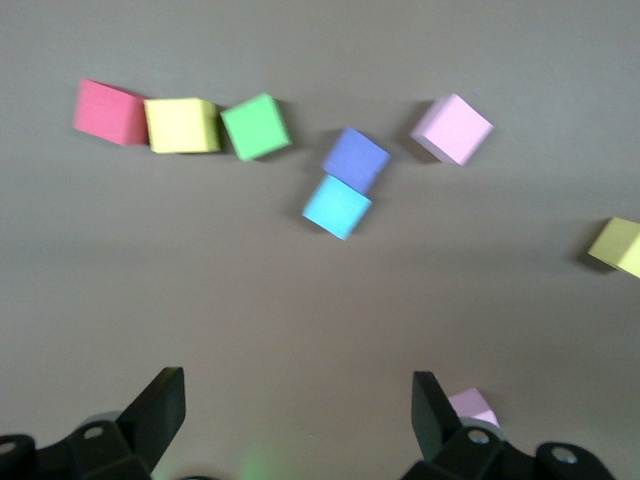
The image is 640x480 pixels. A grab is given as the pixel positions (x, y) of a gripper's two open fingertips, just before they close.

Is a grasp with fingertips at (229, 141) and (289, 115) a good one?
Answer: Yes

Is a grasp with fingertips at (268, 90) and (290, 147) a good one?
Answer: Yes

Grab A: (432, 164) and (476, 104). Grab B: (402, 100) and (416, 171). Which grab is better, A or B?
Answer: A

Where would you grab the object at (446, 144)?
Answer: [[445, 93], [450, 166]]

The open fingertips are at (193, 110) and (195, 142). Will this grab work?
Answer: No

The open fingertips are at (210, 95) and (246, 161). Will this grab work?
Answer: No

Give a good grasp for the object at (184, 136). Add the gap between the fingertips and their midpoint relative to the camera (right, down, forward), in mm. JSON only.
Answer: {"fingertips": [[170, 93], [208, 159]], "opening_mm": 90, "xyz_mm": [-167, -147, 485]}

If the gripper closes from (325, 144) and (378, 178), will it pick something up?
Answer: Yes

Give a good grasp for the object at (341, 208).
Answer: [[315, 163], [372, 200]]

